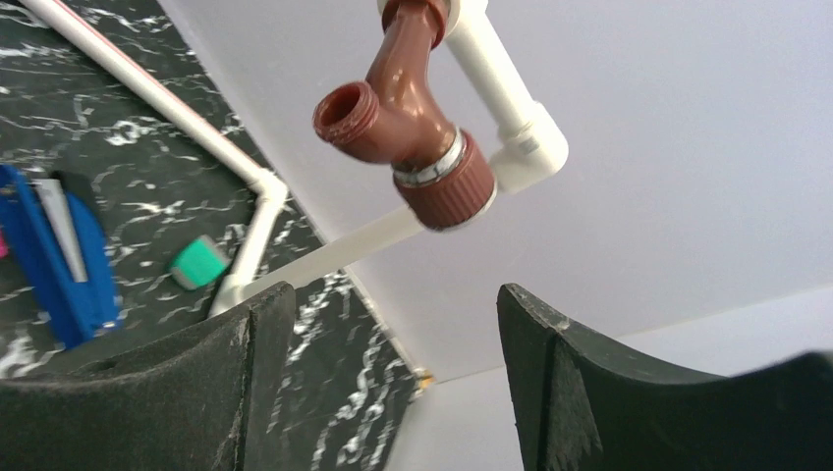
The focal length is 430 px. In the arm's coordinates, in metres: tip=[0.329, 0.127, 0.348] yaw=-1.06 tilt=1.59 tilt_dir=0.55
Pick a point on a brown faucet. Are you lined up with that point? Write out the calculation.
Brown faucet: at (407, 123)
Going straight down, the gripper lands at: (10, 459)
Offset right in the picture ≈ -0.035 m (as if seen from straight overhead; perspective puts the point's pixel right of the landing spot)
Offset up in the picture ≈ 0.031 m
Picture right, in the arm's axes = (cos(yaw), sin(yaw)) = (cos(-1.06), sin(-1.06)) = (0.489, -0.872)
Picture up, in the arm's axes = (-sin(yaw), cos(yaw)) = (0.872, 0.489)
Move = offset right × picture right + offset up × picture up = -0.035 × (0.489, -0.872) + 0.031 × (0.872, 0.489) = (0.010, 0.046) m
Goal = tip + move = (0.329, 0.127) + (0.010, 0.046) = (0.339, 0.173) m
Distance to move = √(0.010² + 0.046²) = 0.047 m
Lined up (within 0.02 m)? 0.047 ≥ 0.02, so no
